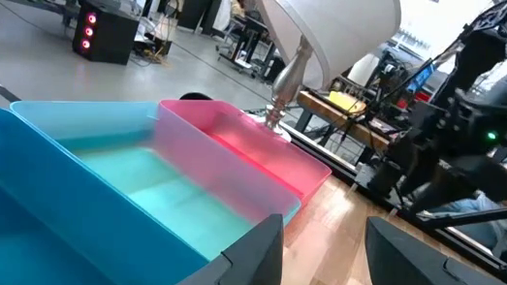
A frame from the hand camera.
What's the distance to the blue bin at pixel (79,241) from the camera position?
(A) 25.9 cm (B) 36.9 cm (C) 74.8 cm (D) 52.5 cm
(A)
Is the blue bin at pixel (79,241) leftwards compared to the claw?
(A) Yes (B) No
(A)
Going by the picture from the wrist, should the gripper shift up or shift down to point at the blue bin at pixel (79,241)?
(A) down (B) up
(A)
